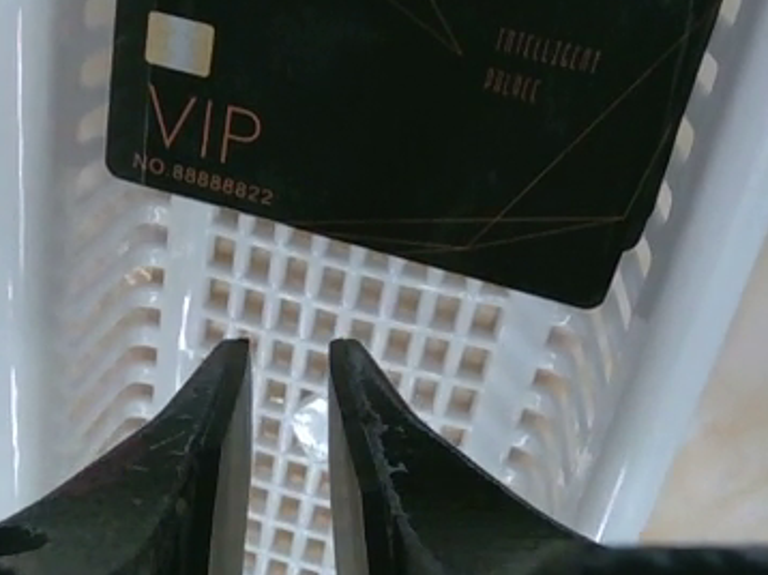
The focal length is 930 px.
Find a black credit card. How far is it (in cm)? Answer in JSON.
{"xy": [397, 67], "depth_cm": 13.9}
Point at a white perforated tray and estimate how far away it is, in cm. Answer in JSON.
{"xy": [140, 275], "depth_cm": 18.9}
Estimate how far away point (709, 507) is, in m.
0.184
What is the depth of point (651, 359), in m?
0.130
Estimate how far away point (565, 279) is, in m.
0.148
